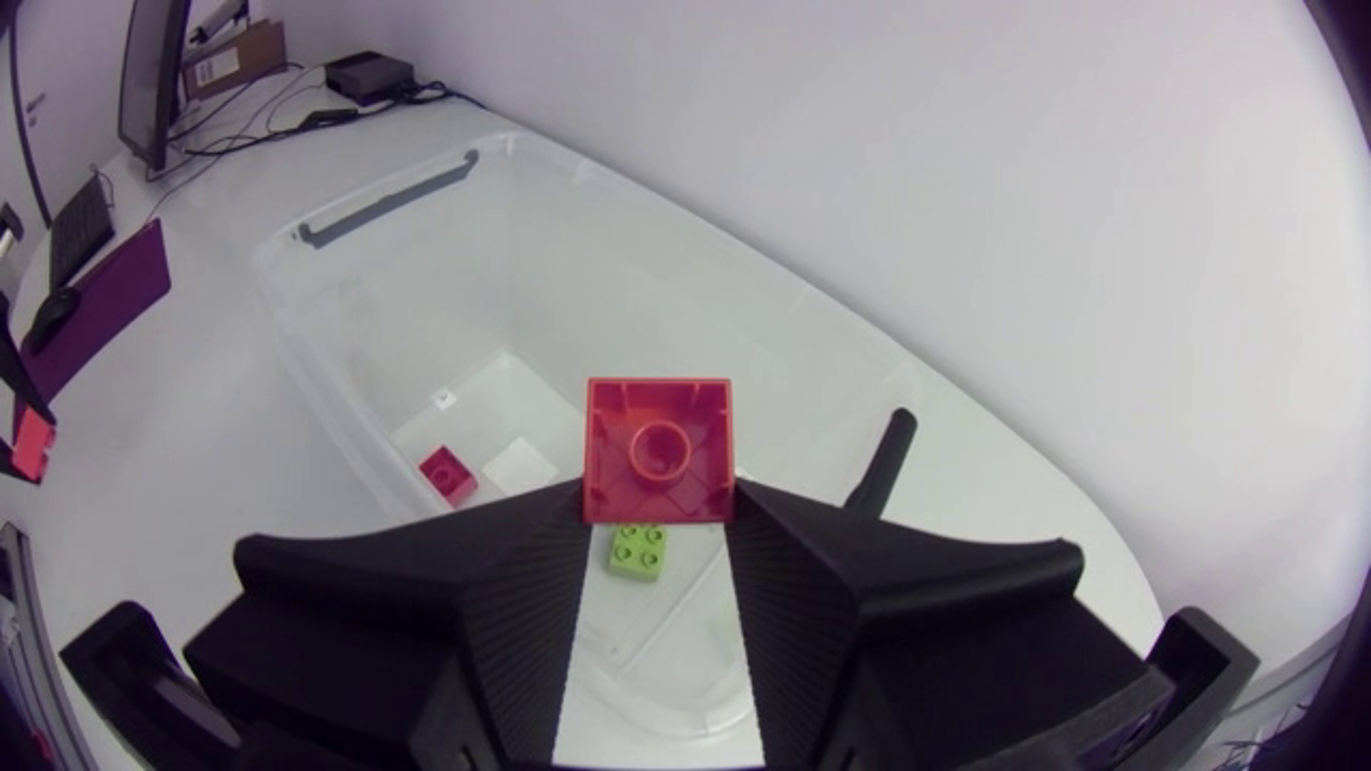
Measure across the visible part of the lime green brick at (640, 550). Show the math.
Actual size ≈ 3.3 cm
Opposite edges: (611, 545), (666, 556)
Apparent size = √((666 - 611)² + (556 - 545)²) = 56 px
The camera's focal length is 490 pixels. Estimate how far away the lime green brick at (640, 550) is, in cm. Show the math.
Depth = focal length × actual size / apparent size = 490 × 3.3 / 56 = 28.9 cm
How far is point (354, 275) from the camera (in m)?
0.233
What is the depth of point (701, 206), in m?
0.579
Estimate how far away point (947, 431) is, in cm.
42.4
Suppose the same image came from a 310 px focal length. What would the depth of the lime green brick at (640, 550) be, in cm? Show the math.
Depth = focal length × actual size / apparent size = 310 × 3.3 / 56 = 18.3 cm
